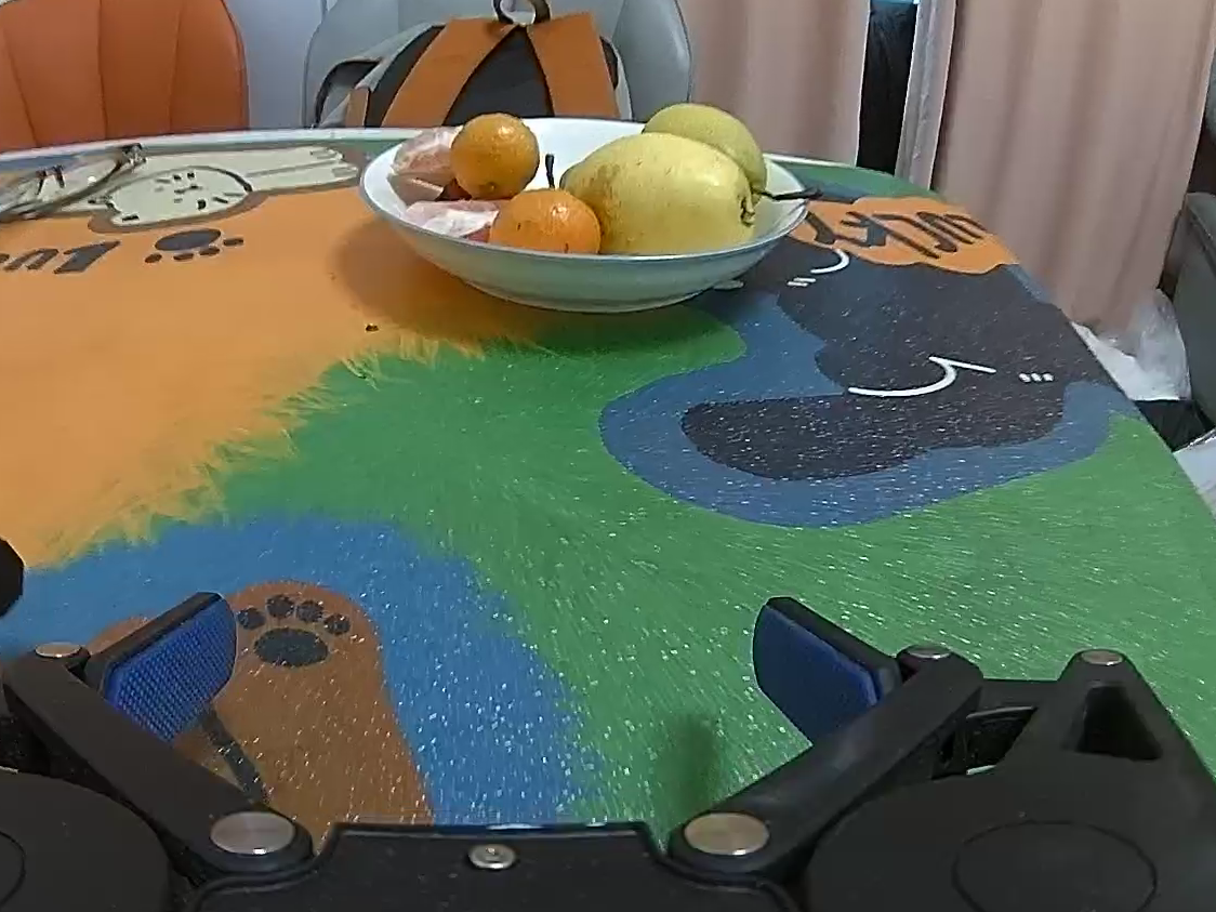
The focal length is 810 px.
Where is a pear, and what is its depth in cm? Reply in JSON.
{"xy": [663, 193], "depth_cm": 29.6}
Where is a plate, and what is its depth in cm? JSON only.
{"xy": [525, 276], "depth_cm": 29.3}
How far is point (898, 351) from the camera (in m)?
0.30
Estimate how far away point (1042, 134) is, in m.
1.36
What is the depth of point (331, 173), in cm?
49.8
